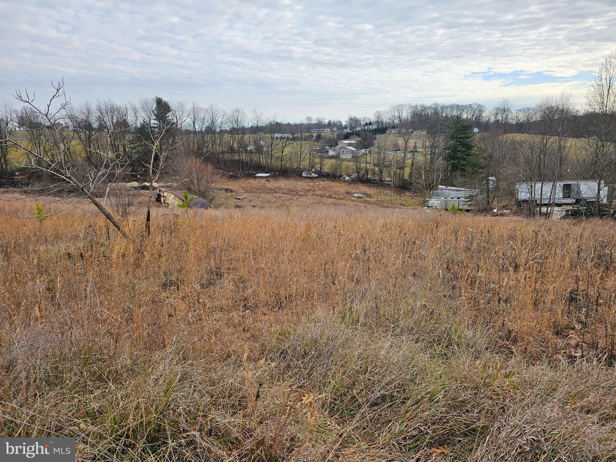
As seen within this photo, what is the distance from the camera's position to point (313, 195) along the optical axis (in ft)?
129

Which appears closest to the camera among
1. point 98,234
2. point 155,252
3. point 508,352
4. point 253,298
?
point 508,352

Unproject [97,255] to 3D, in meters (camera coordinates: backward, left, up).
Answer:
(-4.92, 3.18, -0.36)

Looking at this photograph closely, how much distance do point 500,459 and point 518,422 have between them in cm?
26

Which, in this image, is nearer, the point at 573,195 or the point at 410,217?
the point at 410,217

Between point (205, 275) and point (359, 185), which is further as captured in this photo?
point (359, 185)

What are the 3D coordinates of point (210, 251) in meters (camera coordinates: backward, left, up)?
(-5.63, 1.67, -0.36)

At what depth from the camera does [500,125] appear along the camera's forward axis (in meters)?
74.1

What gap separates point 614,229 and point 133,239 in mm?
10361

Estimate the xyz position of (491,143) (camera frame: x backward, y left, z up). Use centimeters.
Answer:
(-4494, -2527, 1206)

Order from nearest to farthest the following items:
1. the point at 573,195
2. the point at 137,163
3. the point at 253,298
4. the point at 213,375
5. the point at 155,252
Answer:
the point at 213,375 < the point at 253,298 < the point at 155,252 < the point at 573,195 < the point at 137,163

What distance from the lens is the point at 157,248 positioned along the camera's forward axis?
17.7ft

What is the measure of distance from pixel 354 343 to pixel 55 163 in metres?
4.59

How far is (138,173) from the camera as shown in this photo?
6.10m

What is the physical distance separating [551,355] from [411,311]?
4.26ft

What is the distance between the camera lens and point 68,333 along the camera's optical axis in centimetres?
252

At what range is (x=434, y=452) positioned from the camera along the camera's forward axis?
1918 millimetres

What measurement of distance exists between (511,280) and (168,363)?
427 centimetres

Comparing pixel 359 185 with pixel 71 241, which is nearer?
pixel 71 241

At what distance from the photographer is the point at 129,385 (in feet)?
6.86

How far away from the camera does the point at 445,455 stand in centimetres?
195

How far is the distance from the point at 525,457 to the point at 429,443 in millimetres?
518

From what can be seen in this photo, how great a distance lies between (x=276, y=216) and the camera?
10648 millimetres
